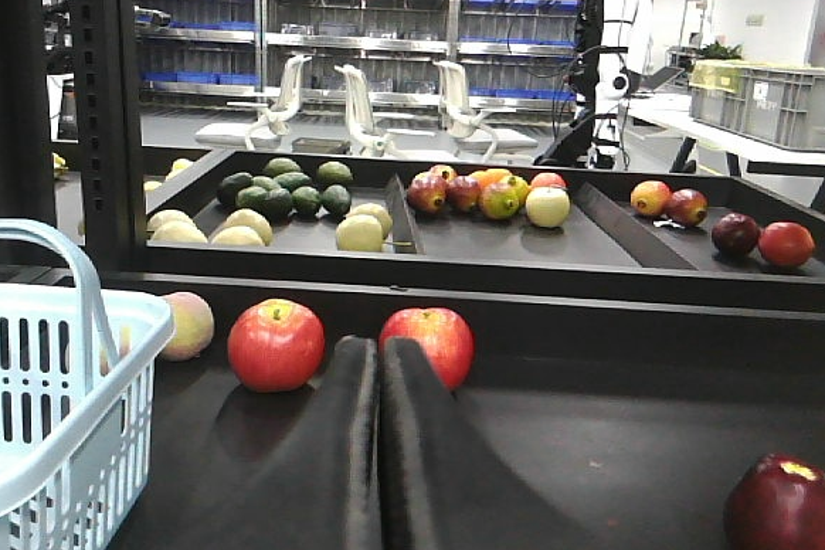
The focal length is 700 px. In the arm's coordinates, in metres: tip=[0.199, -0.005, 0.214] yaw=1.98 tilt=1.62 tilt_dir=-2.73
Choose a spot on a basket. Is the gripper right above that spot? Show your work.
Basket: pixel (10, 516)
Spot straight below the gripper: below the image
Offset right in the image ≈ -0.166 m
Offset up in the image ≈ 0.184 m
Image right, in the arm's axes = (cos(yaw), sin(yaw)) = (cos(1.98), sin(1.98)) = (-0.398, 0.917)
Image up, in the arm's axes = (-sin(yaw), cos(yaw)) = (-0.917, -0.398)
Move = offset right × image right + offset up × image up = -0.166 × (-0.398, 0.917) + 0.184 × (-0.917, -0.398) = (-0.103, -0.225) m
Target = tip + move = (0.199, -0.005) + (-0.103, -0.225) = (0.096, -0.230) m
Distance to move = √((-0.103)² + (-0.225)²) = 0.247 m
Lined up (within 0.02 m)? 0.247 ≥ 0.02, so no
